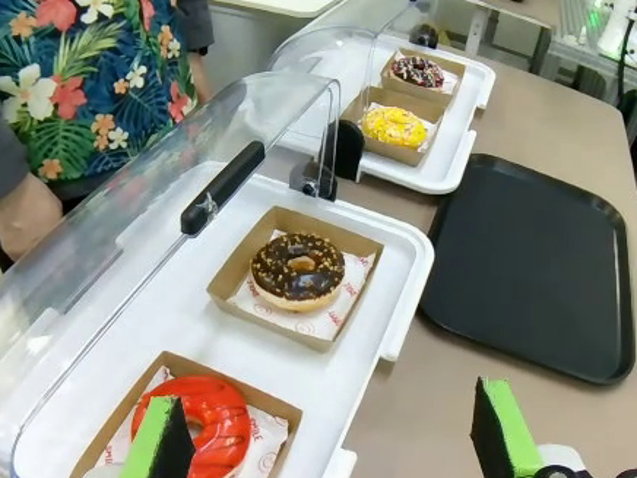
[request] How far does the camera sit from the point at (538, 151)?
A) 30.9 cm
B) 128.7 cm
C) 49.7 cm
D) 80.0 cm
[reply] D) 80.0 cm
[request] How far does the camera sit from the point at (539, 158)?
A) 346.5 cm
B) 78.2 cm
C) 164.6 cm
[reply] B) 78.2 cm
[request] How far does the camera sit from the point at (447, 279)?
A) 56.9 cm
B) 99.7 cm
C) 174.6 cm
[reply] A) 56.9 cm
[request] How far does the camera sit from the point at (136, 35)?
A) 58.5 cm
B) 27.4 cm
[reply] A) 58.5 cm
